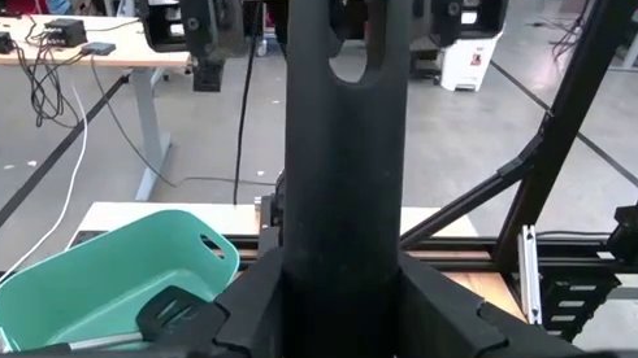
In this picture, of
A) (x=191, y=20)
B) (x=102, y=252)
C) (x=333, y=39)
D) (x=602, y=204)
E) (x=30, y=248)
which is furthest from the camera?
(x=602, y=204)

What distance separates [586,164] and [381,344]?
134.43 inches

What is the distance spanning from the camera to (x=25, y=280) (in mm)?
503

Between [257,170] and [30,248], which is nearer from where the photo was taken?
[30,248]

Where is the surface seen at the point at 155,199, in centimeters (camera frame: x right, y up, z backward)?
(-90.8, -11.2, -227.8)

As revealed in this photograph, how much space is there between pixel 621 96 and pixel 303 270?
504.3 centimetres

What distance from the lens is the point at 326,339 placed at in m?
0.08

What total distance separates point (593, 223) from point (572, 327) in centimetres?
187.8

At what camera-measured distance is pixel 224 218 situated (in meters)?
0.80

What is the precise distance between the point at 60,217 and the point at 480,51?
347.3cm

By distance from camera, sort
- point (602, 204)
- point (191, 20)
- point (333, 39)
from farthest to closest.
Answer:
point (602, 204) > point (191, 20) > point (333, 39)

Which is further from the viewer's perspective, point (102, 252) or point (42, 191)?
point (42, 191)

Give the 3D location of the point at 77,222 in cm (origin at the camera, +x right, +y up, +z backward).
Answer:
(-124.1, -22.3, -207.7)

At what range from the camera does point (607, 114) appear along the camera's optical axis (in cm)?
374.6

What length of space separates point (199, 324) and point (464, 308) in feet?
0.14

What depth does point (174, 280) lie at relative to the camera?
2.129 feet

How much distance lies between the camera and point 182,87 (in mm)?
3601

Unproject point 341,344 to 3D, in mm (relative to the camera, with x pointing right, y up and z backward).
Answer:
(4, -33, -83)

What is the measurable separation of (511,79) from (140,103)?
142.82 inches

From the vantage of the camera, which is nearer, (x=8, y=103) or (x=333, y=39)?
(x=333, y=39)

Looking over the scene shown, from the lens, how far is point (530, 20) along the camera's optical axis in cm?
574.1

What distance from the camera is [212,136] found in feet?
9.58

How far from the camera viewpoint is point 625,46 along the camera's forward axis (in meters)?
4.94
